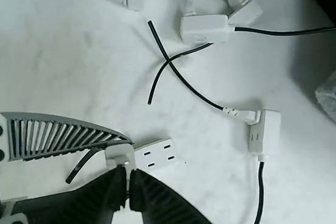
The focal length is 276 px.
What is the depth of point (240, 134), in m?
0.31
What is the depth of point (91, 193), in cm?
10.5
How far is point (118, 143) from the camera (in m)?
0.16
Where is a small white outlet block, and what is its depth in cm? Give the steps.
Position in the image: (156, 155)
Edge pixels: (150, 143), (159, 167)
Size in pixels = √((159 - 150)² + (167 - 143)²) = 26 px
Real size ≈ 2.7 cm
Distance from the camera = focal length × real size / size in pixels = 276 × 2.7 / 26 = 28.7 cm
